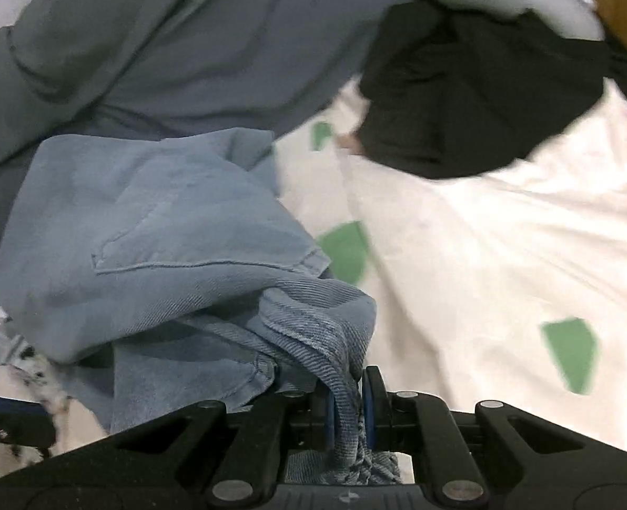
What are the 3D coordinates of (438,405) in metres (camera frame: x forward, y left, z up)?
(0.087, -0.030, -0.036)

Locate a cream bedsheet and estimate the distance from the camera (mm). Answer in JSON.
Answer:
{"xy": [539, 243], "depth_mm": 278}

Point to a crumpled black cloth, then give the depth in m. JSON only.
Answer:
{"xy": [471, 96], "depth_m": 0.333}

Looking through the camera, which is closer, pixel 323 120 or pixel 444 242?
pixel 444 242

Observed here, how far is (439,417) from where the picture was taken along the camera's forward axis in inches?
3.13

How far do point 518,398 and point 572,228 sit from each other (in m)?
0.151

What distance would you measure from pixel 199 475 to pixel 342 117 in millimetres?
467

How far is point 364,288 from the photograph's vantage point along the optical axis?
1.015 ft

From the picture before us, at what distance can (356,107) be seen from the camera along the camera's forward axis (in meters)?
0.465

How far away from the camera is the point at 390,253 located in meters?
0.320

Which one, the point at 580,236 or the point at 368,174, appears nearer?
the point at 580,236

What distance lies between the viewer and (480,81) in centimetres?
32.9

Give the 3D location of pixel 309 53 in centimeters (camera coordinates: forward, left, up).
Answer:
(44.6, 1.0, 24.8)

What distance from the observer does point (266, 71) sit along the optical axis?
44.7 cm

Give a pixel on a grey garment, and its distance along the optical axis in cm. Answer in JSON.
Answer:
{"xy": [186, 33], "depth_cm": 40.5}

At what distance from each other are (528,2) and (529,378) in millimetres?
368

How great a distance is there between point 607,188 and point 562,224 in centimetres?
6.8

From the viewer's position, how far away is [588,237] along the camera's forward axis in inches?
10.33

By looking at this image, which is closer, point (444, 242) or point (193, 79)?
point (444, 242)

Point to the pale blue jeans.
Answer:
(155,254)

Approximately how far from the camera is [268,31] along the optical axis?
425 mm
